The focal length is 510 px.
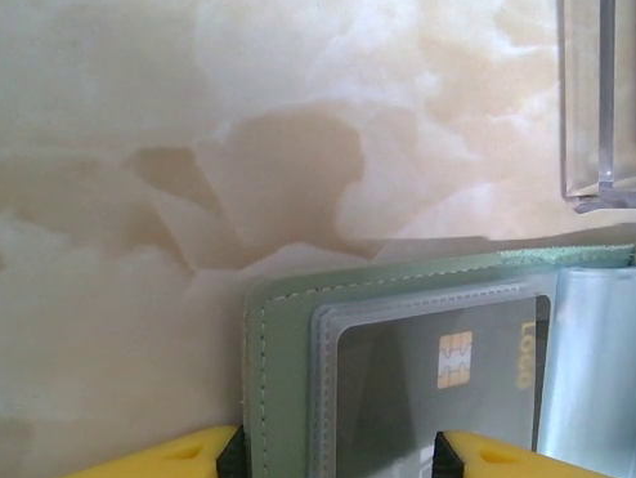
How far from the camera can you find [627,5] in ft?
0.391

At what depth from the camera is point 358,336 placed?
91 millimetres

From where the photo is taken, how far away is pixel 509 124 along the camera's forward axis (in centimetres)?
10.9

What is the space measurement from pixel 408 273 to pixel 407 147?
25 mm

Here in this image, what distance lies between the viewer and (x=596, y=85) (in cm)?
11.9

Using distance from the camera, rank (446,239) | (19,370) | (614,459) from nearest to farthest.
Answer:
(19,370), (446,239), (614,459)

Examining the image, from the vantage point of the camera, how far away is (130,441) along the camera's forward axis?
0.084 metres

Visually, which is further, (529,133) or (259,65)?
(529,133)

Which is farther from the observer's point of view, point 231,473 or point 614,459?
point 614,459

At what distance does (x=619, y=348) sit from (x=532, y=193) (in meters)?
0.048

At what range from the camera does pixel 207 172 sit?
8.4 centimetres

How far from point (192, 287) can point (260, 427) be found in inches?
1.07

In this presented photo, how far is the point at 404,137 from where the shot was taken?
0.323 feet

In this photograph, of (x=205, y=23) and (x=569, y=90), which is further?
(x=569, y=90)

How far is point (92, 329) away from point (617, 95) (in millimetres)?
127

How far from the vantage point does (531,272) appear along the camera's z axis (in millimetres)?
113

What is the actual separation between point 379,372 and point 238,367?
0.086 ft

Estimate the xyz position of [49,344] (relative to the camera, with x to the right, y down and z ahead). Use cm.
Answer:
(-4.1, 1.6, 7.7)

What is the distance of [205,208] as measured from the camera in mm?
84

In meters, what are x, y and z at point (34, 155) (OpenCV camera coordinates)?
(-0.040, -0.012, 0.073)

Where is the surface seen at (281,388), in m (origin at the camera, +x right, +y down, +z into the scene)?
(-0.006, 0.026, 0.088)

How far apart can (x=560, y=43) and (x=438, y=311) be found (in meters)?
0.066

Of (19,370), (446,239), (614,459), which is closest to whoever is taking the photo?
(19,370)
